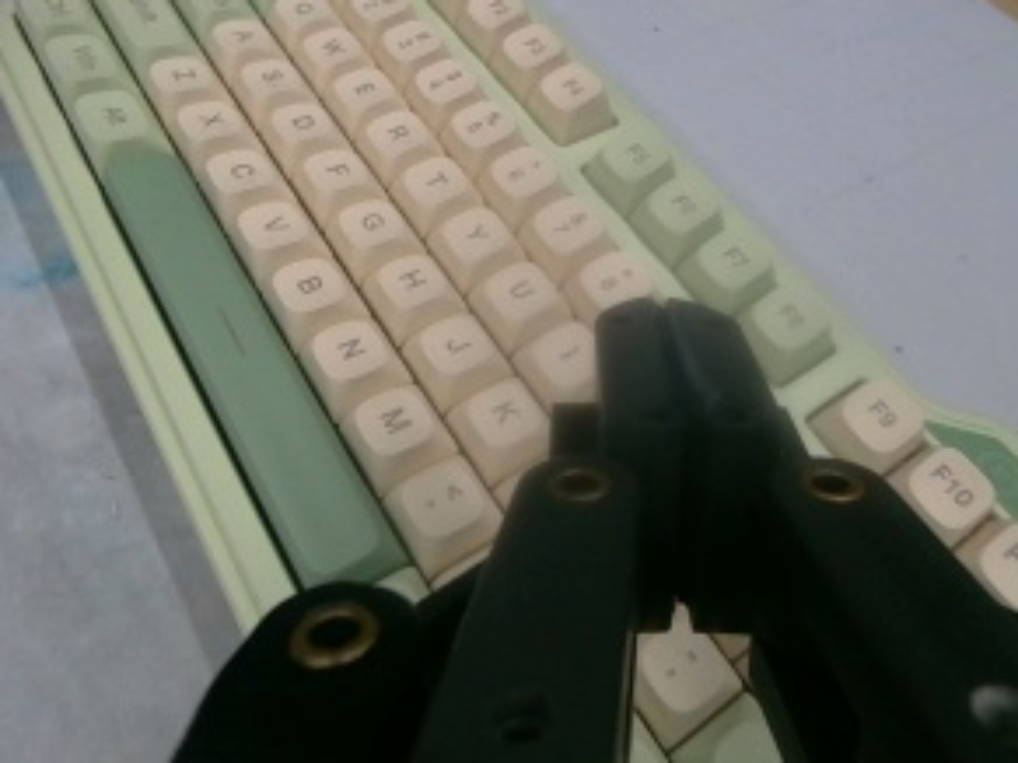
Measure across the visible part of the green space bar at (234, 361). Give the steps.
Physical size ~ 1.7 cm
Edges: (200, 380), (280, 337)
Apparent size = sqrt((280 - 200)**2 + (380 - 337)**2) = 91 px
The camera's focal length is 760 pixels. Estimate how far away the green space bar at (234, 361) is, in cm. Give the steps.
Distance = focal length * physical size / apparent size = 760 * 1.7 / 91 = 14.2 cm
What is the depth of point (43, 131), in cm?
18.4
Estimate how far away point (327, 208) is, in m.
0.176
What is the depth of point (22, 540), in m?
0.150
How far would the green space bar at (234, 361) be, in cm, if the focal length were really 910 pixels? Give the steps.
Distance = focal length * physical size / apparent size = 910 * 1.7 / 91 = 17.0 cm
